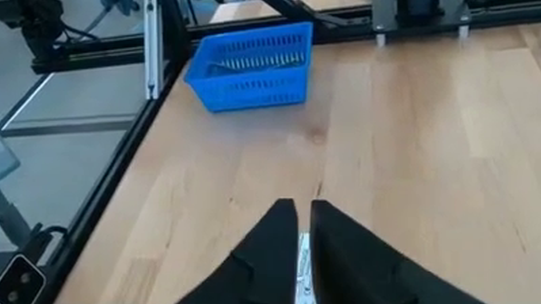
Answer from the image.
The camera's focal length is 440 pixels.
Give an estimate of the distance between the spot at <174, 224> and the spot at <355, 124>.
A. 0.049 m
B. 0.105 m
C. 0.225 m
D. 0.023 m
C

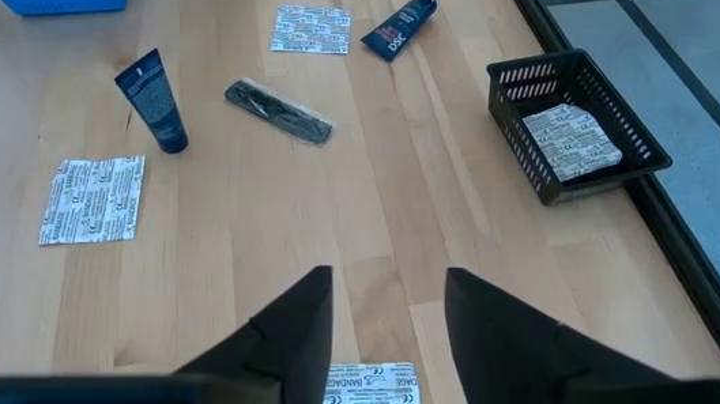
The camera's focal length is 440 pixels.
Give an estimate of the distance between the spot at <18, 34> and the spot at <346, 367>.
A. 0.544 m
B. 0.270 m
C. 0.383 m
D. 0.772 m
A

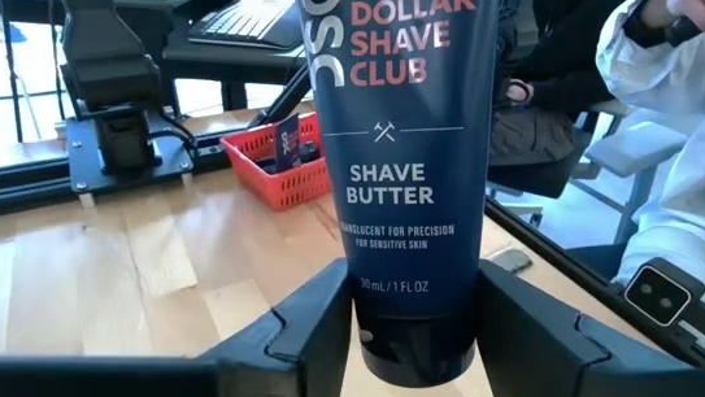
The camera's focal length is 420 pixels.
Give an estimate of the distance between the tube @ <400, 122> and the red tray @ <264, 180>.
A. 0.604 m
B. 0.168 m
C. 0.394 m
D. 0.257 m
C

